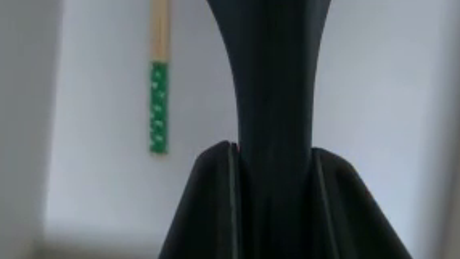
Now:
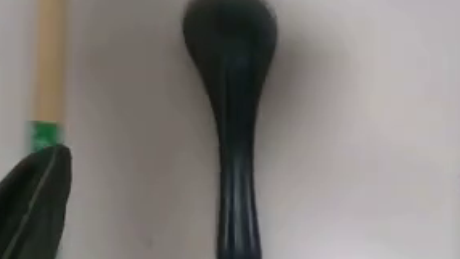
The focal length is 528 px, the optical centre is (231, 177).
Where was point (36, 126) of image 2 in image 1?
[153, 64]
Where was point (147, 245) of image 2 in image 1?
[221, 140]
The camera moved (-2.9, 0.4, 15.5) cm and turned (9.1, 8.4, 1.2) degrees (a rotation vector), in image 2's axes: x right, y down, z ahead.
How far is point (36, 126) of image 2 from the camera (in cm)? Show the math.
Same point in image 1: (153, 64)
Lens distortion: small
Corrected for the turn = (153, 64) rotated by (-9.1, -8.4, -1.2) degrees = (72, 150)
Shift in x = 72 − 36 = 36 px
Pixels from centre = 72 − 231 = -159 px
Depth = (focal length × move right − pixels from centre × move ahead) / shift = (528 × (-2.9) − (-159) × 15.5) / 36 = (-1531.2 − (-2464.5)) / 36 = 933.3 / 36 = 25.9 cm
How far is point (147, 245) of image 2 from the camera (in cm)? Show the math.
Same point in image 1: (221, 140)
Lens distortion: small
Corrected for the turn = (221, 140) rotated by (-9.1, -8.4, -1.2) degrees = (143, 225)
Shift in y = 225 − 245 = -20 px
Pixels from centre = 225 − 177 = 48 px
Depth = (focal length × move down − pixels from centre × move ahead) / shift = (528 × 0.4 − 48 × 15.5) / (-20) = (211.2 − 744) / (-20) = -532.8 / (-20) = 26.6 cm
